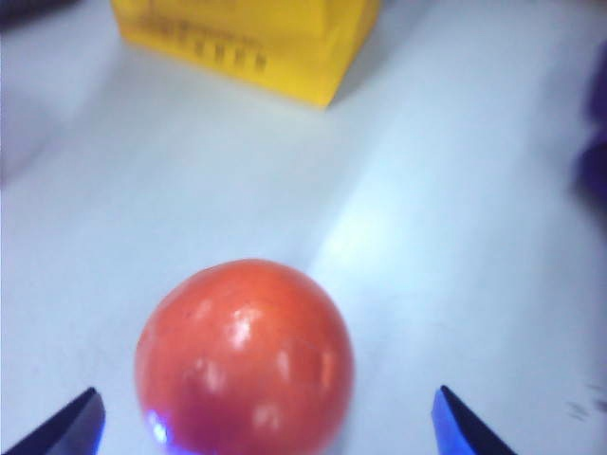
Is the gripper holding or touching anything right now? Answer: No, the gripper doesn't appear to be holding anything; its dark fingertips are apart at the bottom edge.
Tell me whether the orange located at x=245, y=360 is closer to the camera than the spot at pixel x=90, y=206. Answer: Yes
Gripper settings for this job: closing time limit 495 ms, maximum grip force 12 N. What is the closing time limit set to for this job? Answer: 495 ms
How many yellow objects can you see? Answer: Just one
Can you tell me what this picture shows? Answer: A shiny, round red-orange object sits on a pale surface between two dark gripper fingertips, with part of a yellow object behind it and dark purple shapes at the right edge.
